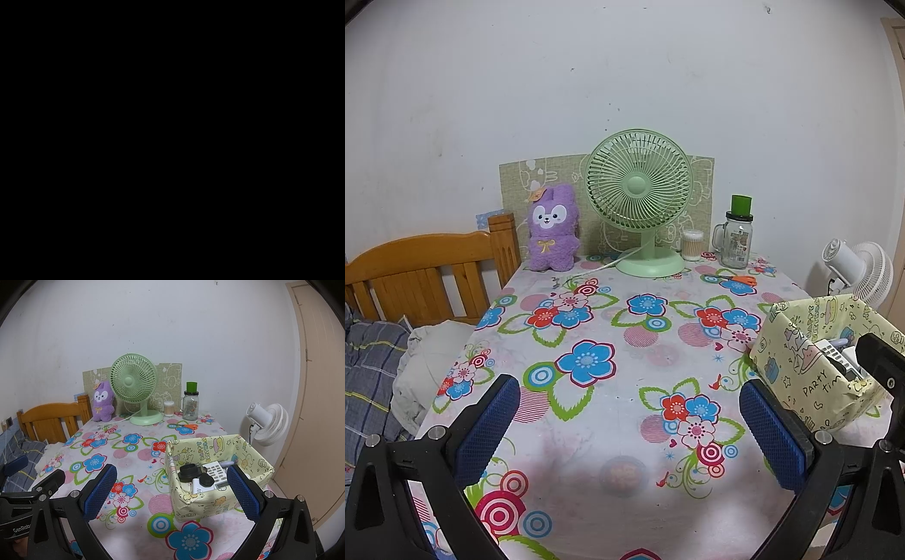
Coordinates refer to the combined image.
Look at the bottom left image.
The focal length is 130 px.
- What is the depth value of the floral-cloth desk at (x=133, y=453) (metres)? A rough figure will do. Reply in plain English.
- The floral-cloth desk at (x=133, y=453) lies at roughly 0.42m from the camera.
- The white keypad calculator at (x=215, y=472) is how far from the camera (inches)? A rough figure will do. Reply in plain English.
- The white keypad calculator at (x=215, y=472) sits 12in from the camera.
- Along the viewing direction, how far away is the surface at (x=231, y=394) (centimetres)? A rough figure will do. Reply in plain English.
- In camera coordinates, the surface at (x=231, y=394) has a depth of 76cm.
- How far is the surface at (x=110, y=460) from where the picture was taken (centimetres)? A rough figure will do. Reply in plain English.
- The depth of the surface at (x=110, y=460) is 37cm.
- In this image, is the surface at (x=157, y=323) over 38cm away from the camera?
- Yes.
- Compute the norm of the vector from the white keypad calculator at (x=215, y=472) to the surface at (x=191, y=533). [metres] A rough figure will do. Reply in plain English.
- Straight-line distance, the white keypad calculator at (x=215, y=472) to the surface at (x=191, y=533): 0.16m.
